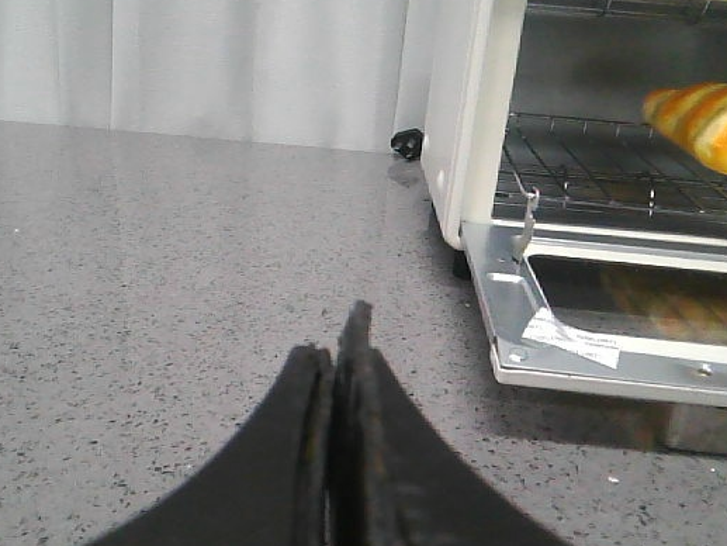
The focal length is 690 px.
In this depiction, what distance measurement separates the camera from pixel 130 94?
73.7 centimetres

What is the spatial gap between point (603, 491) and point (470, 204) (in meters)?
0.19

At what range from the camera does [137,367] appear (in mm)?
311

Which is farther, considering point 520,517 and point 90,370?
point 90,370

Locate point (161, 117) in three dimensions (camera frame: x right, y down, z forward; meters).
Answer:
(-0.223, -0.171, 0.749)

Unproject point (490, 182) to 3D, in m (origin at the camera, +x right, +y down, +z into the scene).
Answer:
(0.074, -0.053, 0.403)

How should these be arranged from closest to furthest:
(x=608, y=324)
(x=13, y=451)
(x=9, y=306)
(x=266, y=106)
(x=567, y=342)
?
1. (x=13, y=451)
2. (x=567, y=342)
3. (x=9, y=306)
4. (x=608, y=324)
5. (x=266, y=106)

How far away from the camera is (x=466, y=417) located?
0.978 ft

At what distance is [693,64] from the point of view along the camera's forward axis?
60.3 cm

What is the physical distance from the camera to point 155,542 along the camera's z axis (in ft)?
0.20

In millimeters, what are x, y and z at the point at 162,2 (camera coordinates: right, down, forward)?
(-208, -279, 697)

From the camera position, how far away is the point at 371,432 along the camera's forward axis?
0.289ft

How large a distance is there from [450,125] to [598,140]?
0.25 m

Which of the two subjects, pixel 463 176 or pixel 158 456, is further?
pixel 463 176

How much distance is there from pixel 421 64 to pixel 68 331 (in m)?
0.51

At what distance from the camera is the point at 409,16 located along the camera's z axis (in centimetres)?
70.8

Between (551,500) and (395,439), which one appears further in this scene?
(551,500)

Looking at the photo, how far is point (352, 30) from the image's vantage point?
0.71m

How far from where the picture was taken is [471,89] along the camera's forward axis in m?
0.38

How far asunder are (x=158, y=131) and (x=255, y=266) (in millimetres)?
390

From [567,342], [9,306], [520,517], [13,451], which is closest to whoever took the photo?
[520,517]

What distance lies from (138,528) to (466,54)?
359 millimetres

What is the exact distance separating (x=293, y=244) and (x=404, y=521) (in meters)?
0.41
